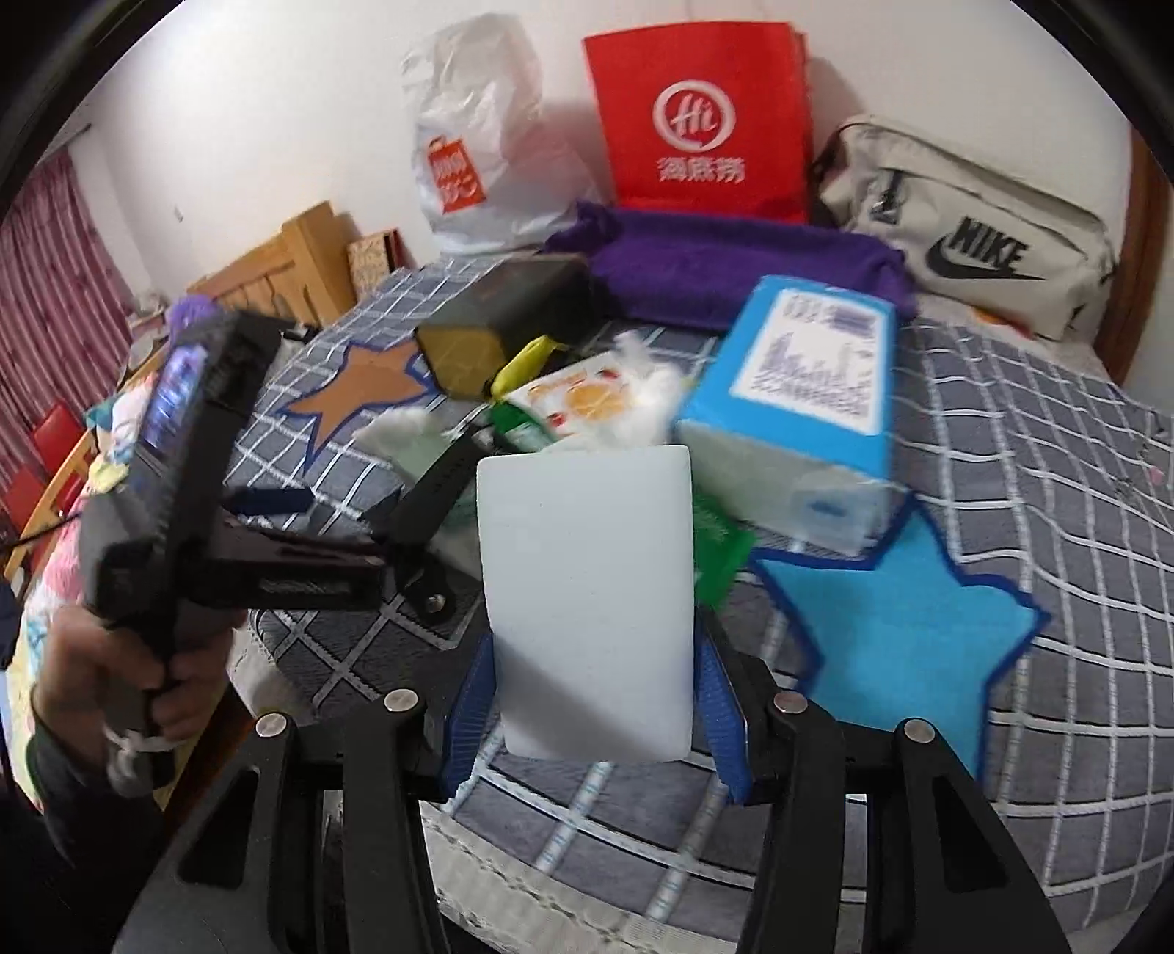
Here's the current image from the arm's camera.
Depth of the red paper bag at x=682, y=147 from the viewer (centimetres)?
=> Roughly 37.1 cm from the viewpoint.
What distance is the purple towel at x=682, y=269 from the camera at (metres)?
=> It's roughly 0.388 m from the lens.
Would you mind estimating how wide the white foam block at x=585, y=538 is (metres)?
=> 0.049 m or so.
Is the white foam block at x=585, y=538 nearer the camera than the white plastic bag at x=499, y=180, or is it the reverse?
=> The white foam block is the nearer one.
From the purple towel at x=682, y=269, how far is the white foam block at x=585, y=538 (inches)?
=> About 14.8 in apart.
